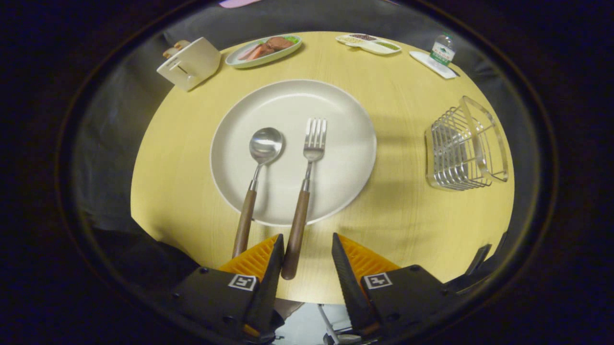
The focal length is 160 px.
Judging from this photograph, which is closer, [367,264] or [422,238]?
[367,264]

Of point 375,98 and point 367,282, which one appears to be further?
point 375,98

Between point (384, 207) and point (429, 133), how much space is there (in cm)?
13.0

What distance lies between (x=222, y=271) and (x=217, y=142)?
0.183 metres

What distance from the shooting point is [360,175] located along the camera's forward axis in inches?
6.18

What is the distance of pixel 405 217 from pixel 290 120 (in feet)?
0.675

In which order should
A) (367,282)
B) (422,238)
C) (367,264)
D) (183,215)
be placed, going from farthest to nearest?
(183,215)
(422,238)
(367,264)
(367,282)

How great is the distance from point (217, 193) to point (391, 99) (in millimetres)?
308

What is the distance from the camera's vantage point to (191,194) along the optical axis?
20.2cm

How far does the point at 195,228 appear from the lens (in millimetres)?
188

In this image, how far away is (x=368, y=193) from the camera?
17.1 cm

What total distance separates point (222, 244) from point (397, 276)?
0.699 ft

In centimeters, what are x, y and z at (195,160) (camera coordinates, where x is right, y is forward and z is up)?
(-19.5, 21.4, 3.6)

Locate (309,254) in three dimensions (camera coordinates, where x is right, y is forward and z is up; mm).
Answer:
(-1, 165, -101)

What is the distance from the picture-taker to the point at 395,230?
0.158 meters

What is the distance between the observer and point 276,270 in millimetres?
99

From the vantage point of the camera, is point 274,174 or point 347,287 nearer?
point 347,287

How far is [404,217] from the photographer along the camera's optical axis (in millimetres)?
160

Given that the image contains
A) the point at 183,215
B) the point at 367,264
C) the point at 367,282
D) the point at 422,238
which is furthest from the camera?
the point at 183,215

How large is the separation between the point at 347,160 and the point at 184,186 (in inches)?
10.40

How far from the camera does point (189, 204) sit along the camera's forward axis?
198 millimetres

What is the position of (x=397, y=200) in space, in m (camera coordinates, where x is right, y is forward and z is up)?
(0.103, 0.165, -0.030)

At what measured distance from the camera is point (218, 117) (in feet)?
0.743
